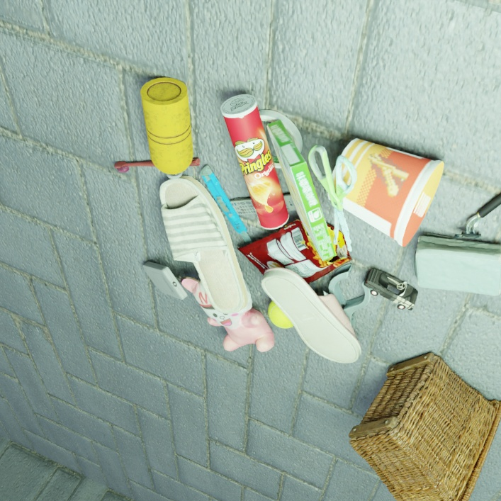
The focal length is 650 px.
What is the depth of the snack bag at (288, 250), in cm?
112.4
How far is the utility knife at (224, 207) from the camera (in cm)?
113.5
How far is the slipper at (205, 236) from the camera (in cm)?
116.0
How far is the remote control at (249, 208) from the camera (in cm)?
108.6
